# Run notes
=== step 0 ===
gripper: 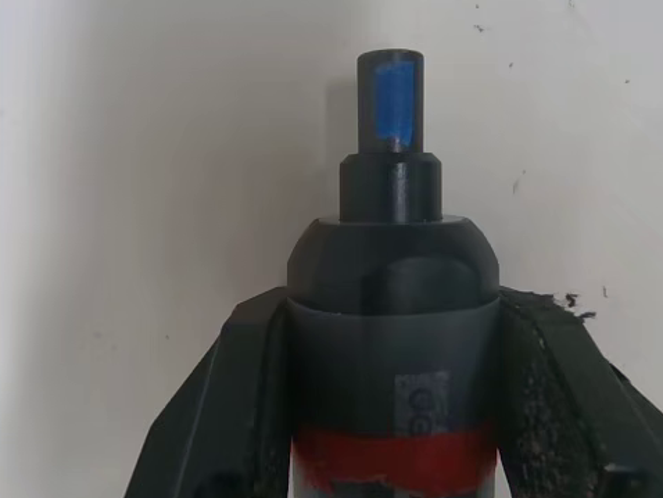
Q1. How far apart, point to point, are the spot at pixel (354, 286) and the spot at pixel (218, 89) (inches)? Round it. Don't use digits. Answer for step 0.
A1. Two inches

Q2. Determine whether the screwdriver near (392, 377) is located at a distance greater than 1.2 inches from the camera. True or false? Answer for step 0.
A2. True

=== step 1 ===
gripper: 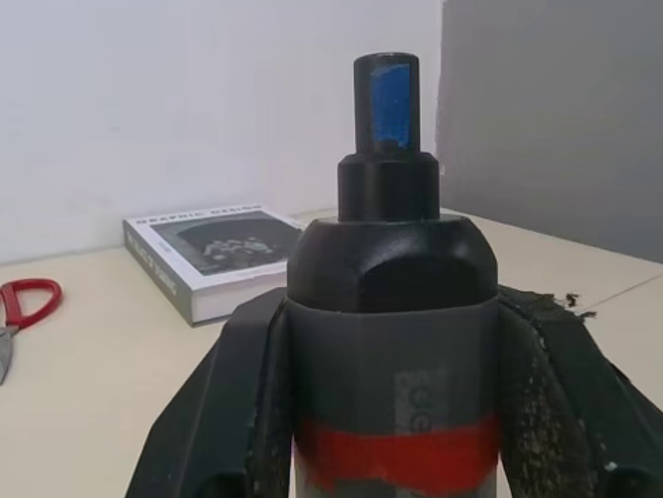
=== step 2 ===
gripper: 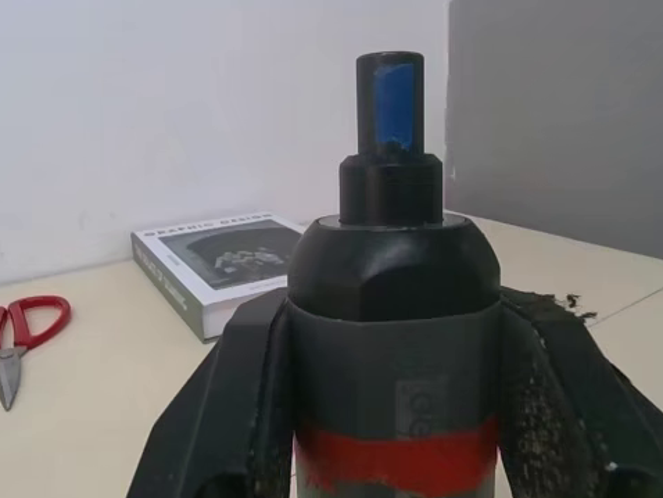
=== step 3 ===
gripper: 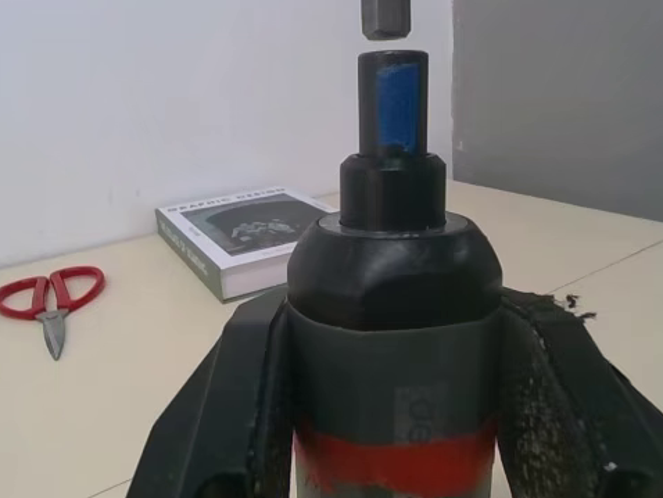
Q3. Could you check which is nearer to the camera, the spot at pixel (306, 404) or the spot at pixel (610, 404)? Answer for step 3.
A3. The spot at pixel (610, 404)

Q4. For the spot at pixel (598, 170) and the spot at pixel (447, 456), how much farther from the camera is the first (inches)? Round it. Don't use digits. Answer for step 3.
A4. Twenty-four inches

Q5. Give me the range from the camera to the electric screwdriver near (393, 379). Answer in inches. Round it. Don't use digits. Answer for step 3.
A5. Three inches

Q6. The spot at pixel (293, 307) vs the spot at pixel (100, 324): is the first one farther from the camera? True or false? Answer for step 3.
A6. False

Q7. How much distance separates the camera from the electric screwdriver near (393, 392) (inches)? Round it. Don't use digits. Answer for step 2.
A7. Three inches

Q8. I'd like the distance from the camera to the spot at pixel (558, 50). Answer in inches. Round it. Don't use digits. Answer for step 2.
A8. Twenty-five inches

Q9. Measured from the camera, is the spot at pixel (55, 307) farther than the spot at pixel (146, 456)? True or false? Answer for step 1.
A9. True

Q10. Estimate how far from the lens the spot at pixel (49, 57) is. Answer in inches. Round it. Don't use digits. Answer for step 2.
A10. Nineteen inches

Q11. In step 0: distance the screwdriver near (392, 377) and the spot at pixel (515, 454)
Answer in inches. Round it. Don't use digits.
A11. One inch

